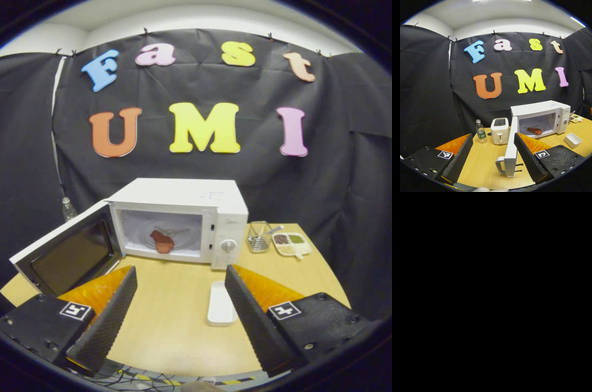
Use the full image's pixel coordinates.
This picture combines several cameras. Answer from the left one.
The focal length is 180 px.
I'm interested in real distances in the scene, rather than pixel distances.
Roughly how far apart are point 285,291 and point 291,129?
970 mm

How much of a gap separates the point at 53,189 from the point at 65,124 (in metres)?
0.484

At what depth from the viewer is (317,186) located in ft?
2.845

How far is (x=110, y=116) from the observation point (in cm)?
81.7

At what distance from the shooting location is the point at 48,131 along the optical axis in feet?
2.240

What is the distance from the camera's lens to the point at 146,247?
0.584 metres

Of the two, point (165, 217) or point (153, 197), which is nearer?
point (153, 197)

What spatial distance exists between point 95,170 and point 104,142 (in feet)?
0.662

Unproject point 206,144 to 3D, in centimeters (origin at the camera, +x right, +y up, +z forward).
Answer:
(6.1, 31.3, 89.1)

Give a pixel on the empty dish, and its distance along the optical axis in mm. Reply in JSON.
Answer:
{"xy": [220, 304], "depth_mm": 377}

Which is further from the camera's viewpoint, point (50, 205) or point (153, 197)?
point (50, 205)

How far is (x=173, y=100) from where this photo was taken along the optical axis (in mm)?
812

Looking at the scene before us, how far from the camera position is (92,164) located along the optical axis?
35.71 inches

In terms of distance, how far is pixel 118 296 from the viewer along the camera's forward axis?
87 mm

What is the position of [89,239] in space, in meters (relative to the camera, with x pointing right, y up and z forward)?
(-0.313, -0.143, 0.430)

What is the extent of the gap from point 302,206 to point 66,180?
1.521 meters

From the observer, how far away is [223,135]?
0.868 metres

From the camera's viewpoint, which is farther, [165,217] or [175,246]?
[165,217]
